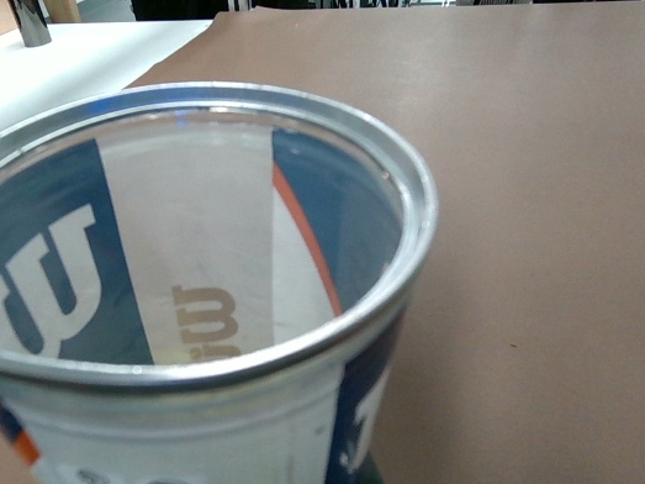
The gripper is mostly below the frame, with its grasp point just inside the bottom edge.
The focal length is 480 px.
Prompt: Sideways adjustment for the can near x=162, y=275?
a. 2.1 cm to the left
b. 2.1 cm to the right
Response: a

